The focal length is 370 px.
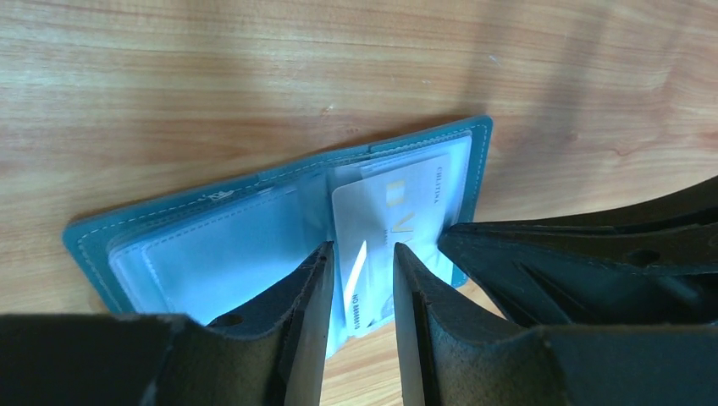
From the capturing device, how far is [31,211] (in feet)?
0.34

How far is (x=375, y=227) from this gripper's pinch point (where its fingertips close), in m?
0.01

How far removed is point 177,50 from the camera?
100 millimetres

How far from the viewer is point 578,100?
18.6 centimetres

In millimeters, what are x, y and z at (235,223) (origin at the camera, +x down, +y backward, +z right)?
(6, -126, -45)

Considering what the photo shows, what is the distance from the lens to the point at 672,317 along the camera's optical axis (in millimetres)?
120

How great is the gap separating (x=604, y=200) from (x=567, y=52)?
0.413 ft

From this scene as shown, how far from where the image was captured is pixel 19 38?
0.09 metres

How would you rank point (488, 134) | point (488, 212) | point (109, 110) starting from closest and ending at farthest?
point (109, 110), point (488, 134), point (488, 212)

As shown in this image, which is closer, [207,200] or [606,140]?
[207,200]

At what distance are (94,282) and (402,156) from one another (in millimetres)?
113

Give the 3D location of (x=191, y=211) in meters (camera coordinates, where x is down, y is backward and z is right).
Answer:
(0.001, -0.120, -0.057)

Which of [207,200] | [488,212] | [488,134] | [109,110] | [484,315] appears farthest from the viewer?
[488,212]

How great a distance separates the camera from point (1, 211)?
10.0 centimetres

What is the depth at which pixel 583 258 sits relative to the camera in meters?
0.13

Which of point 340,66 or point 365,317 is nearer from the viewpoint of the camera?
point 340,66

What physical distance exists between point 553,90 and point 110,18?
17.6cm

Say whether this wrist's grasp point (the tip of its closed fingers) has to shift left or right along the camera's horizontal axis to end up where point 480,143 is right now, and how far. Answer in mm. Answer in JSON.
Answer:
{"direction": "right", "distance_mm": 53}

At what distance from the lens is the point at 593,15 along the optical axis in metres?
0.16

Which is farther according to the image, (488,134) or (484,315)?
(488,134)

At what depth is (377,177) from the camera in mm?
140

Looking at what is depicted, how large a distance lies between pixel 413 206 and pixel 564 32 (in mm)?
102

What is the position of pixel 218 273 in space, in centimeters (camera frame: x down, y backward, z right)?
(2.4, -13.1, -5.3)

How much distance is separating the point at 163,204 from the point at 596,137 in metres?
0.22

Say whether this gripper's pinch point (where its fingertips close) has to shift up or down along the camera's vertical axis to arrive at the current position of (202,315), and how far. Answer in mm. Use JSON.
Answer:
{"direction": "down", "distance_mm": 23}

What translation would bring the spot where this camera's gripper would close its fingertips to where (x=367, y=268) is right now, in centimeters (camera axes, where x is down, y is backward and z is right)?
(0.9, -1.0, 0.2)
